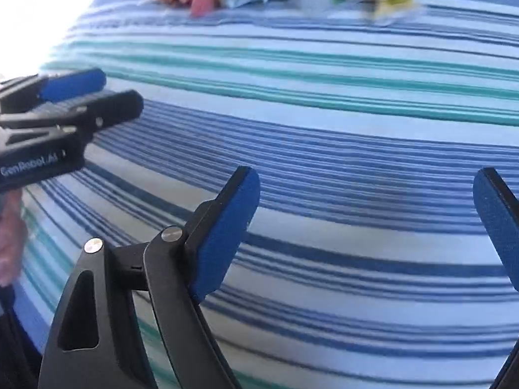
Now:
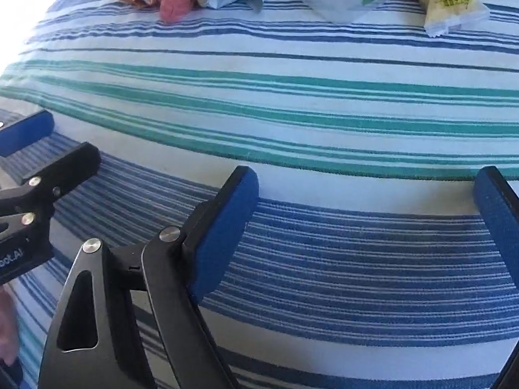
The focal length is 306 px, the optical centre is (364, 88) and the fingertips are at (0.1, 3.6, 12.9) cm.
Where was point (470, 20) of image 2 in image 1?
[410, 15]
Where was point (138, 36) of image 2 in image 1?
[172, 25]
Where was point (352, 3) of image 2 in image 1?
[326, 5]
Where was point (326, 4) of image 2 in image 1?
[308, 5]
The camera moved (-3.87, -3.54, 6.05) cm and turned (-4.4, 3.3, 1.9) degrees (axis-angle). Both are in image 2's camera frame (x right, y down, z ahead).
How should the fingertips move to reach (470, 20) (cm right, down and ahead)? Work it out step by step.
In image 1: (410, 15)
Lens distortion: small
With the camera's turn undone = (410, 15) rotated by (4.4, -3.3, -1.9) degrees = (390, -11)
Disparity in x = 390 - 470 = -80 px
Pixels from centre = 390 - 364 = 26 px
Depth = (focal length * move right - pixels from centre * move ahead) / disparity = (306 * (-3.87) - 26 * 6.05) / (-80) = (-1184.22 - 157.3) / (-80) = -1341.52 / (-80) = 16.8 cm
Right of the camera: about 6.2 cm
Down from the camera: about -4.0 cm
From the fingertips = (right, down, depth) - fingertips = (6.2, -4.0, 16.8) - (0.1, 3.6, 12.9) = (6.1, -7.6, 3.9) cm
Between the fingers? no
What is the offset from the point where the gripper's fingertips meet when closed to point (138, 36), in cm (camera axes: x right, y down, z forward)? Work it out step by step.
In image 1: (172, 25)
Lens distortion: large, but it mostly cancels out here
With the camera's turn undone = (172, 25) rotated by (4.4, -3.3, -1.9) degrees = (140, 4)
Disparity in y = 4 - 36 = -32 px
Pixels from centre = 4 - 88 = -84 px
Depth = (focal length * move down - pixels from centre * move ahead) / disparity = (306 * (-3.54) - (-84) * 6.05) / (-32) = (-1083.24 - (-508.2)) / (-32) = -575.04 / (-32) = 18.0 cm
Right of the camera: about -16.8 cm
Down from the camera: about -3.8 cm
From the fingertips = (right, down, depth) - fingertips = (-16.8, -3.8, 18.0) - (0.1, 3.6, 12.9) = (-16.9, -7.4, 5.1) cm
Between the fingers? no
